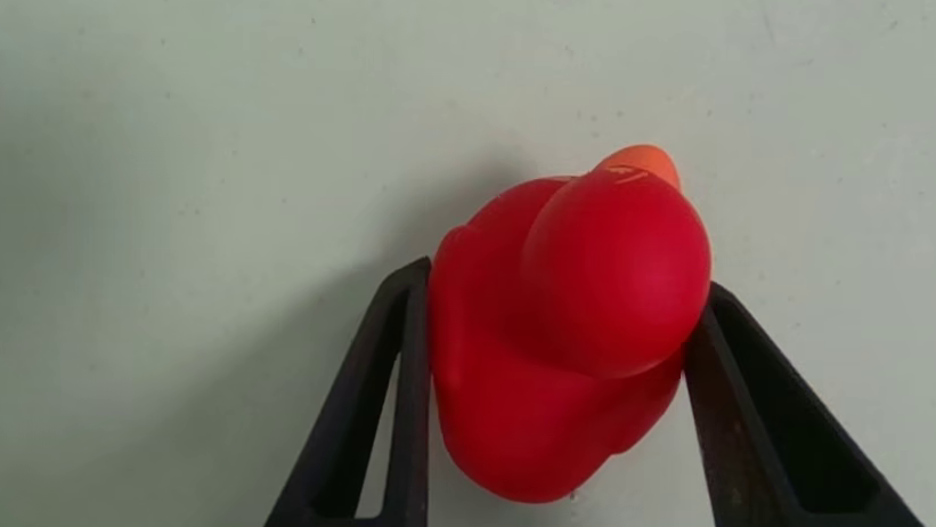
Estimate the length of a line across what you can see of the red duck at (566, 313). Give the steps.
True span: about 4.9 cm
Edges: (523, 184), (614, 453)
Span in pixels = sqrt((614 - 523)^2 + (453 - 184)^2) = 284 px
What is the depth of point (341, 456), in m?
0.096
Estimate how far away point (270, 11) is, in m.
0.124
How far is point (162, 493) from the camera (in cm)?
12.8
